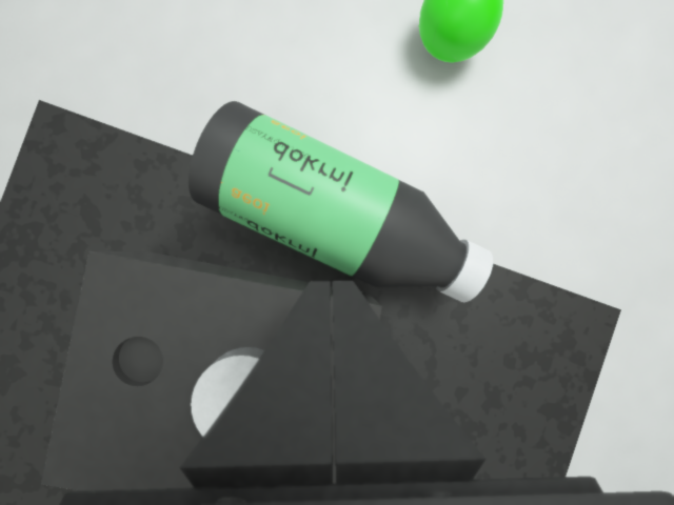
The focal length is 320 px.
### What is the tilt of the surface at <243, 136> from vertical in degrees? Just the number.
73

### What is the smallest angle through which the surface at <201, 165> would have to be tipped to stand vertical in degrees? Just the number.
65

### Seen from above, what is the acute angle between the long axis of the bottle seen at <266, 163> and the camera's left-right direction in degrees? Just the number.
25

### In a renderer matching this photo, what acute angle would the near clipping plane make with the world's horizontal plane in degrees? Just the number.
2

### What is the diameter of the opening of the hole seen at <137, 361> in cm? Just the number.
2

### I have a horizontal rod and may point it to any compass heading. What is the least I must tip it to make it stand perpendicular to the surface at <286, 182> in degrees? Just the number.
85

